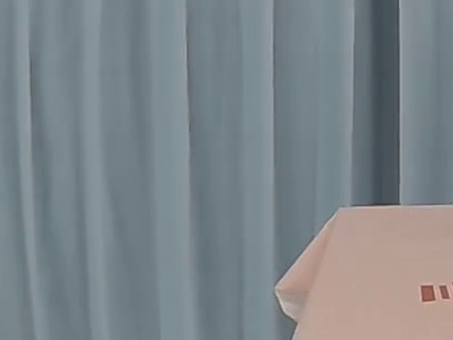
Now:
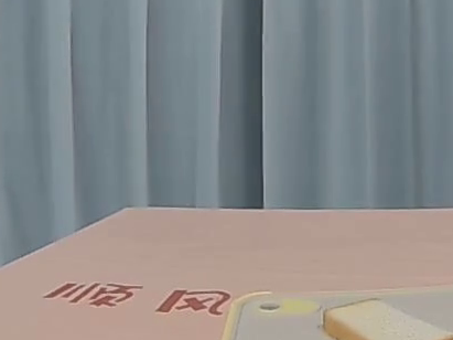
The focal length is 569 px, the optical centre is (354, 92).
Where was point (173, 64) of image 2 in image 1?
[299, 63]
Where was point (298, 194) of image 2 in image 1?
[431, 191]
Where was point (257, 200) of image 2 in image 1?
[385, 199]
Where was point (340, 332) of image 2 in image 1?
out of view
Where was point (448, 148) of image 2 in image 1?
out of view
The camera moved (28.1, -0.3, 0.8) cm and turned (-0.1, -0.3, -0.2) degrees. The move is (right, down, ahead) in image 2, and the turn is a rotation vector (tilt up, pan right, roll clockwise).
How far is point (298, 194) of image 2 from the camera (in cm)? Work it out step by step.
Same point in image 1: (431, 191)
Lens distortion: small
Corrected for the turn = (431, 191) rotated by (0.1, 0.3, 0.2) degrees = (434, 190)
Shift in x = 434 - 298 = 136 px
Pixels from centre = 434 - 354 = 80 px
Depth = (focal length × move right - pixels from centre × move ahead) / shift = (569 × 28.1 - 80 × 0.8) / 136 = (15988.9 - 64) / 136 = 15924.9 / 136 = 117.1 cm
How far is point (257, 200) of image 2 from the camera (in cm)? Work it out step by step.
Same point in image 1: (385, 199)
Lens distortion: small
Corrected for the turn = (385, 199) rotated by (0.1, 0.3, 0.2) degrees = (388, 198)
Shift in x = 388 - 257 = 131 px
Pixels from centre = 388 - 354 = 34 px
Depth = (focal length × move right - pixels from centre × move ahead) / shift = (569 × 28.1 - 34 × 0.8) / 131 = (15988.9 - 27.2) / 131 = 15961.7 / 131 = 121.8 cm
